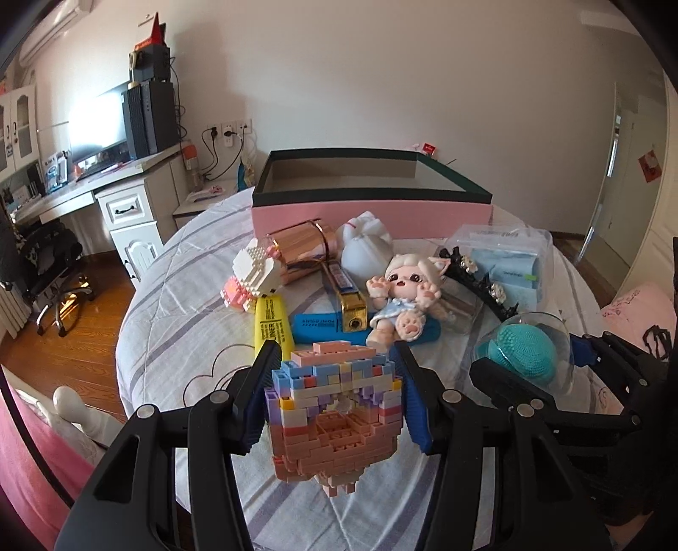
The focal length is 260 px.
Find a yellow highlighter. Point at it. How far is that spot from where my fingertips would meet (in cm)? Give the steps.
Where the fingertips would meet: at (332, 346), depth ≈ 13.1 cm
Yellow highlighter: at (271, 324), depth ≈ 16.5 cm
Ahead = object depth − fingertip depth = 16.5 − 13.1 = 3.4 cm
Right of the fingertips ≈ -4.0 cm
Down from the fingertips ≈ -0.5 cm
Distance = √(ahead² + right² + down²) = √(3.4² + (-4.0)² + (-0.5)²) = 5.3 cm
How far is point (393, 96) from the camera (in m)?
1.161
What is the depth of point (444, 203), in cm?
26.2
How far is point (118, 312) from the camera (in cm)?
109.0
